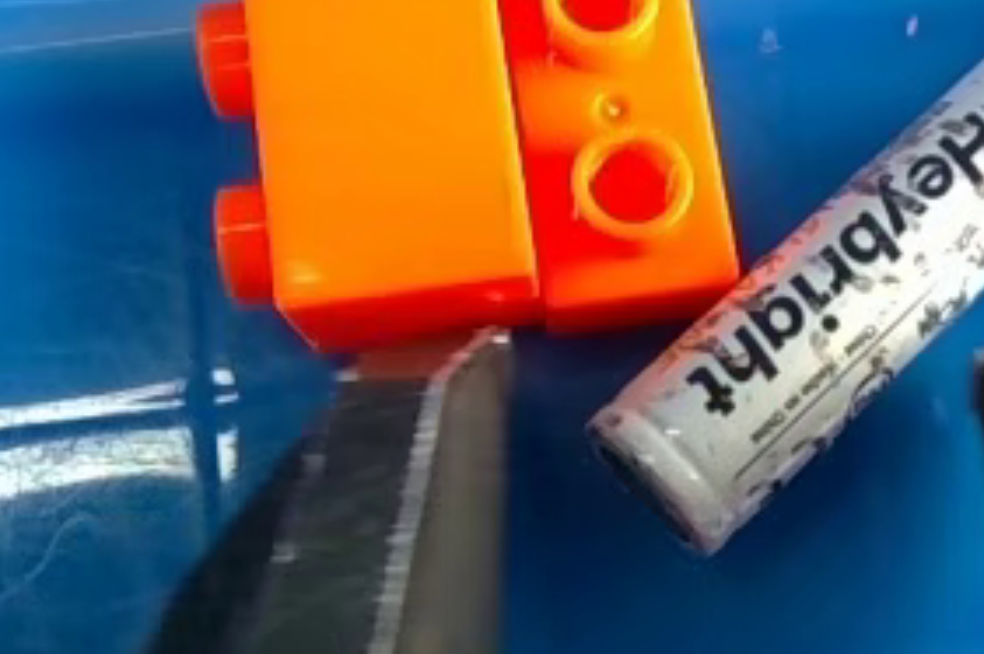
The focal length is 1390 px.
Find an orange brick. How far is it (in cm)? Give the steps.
Pixel: (600, 22)
Opposite edges: (523, 142), (710, 116)
Apparent size = √((710 - 523)² + (142 - 116)²) = 189 px
Actual size ≈ 1.4 cm
Distance from the camera = focal length × actual size / apparent size = 1390 × 1.4 / 189 = 10.3 cm
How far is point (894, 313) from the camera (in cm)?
10.1
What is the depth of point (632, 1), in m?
0.107
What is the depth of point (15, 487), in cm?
10.5
